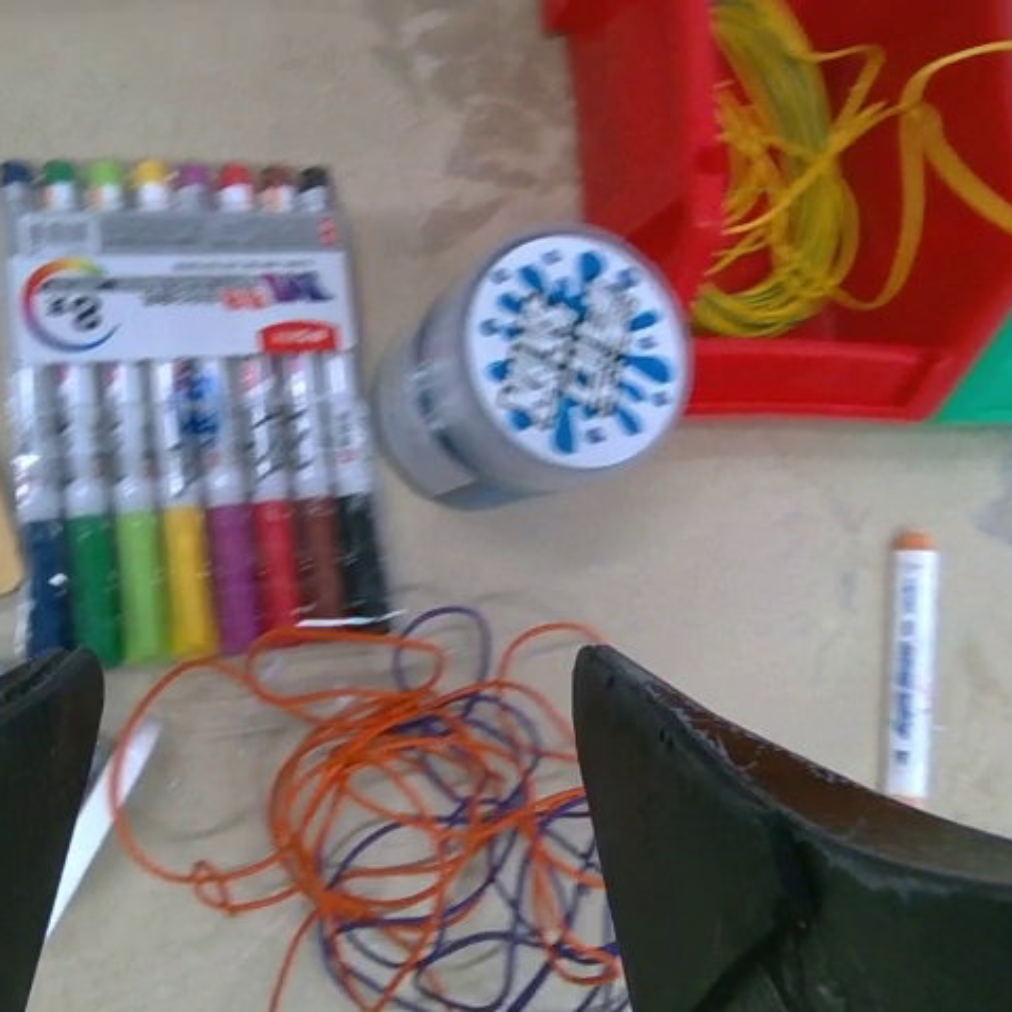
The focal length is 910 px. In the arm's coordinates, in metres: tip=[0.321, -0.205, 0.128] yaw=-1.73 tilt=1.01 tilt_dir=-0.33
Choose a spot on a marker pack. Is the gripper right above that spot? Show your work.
Marker pack: at (197, 485)
Going straight down, the gripper lands at: (245, 662)
Offset right in the image ≈ -0.016 m
Offset up in the image ≈ 0.048 m
Image right, in the arm's axes = (cos(yaw), sin(yaw)) = (cos(-1.73), sin(-1.73)) = (-0.159, -0.987)
Image up, in the arm's axes = (-sin(yaw), cos(yaw)) = (0.987, -0.159)
Move = offset right × image right + offset up × image up = -0.016 × (-0.159, -0.987) + 0.048 × (0.987, -0.159) = (0.050, 0.008) m
Goal = tip + move = (0.321, -0.205) + (0.050, 0.008) = (0.371, -0.197) m
Length of the move = √(0.050² + 0.008²) = 0.051 m
Lined up (within 0.02 m)? 0.051 ≥ 0.02, so no
